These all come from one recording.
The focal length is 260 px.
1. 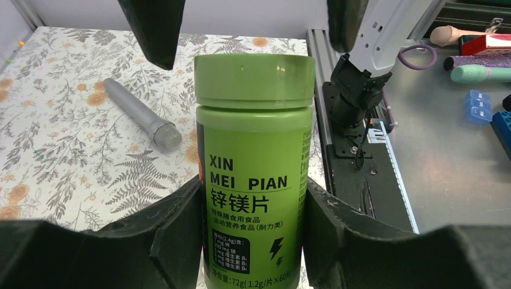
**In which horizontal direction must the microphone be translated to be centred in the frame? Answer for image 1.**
Right

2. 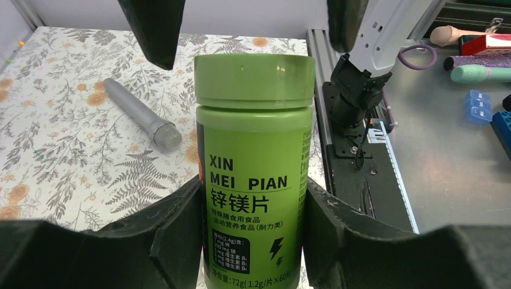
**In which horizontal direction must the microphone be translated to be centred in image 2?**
Right

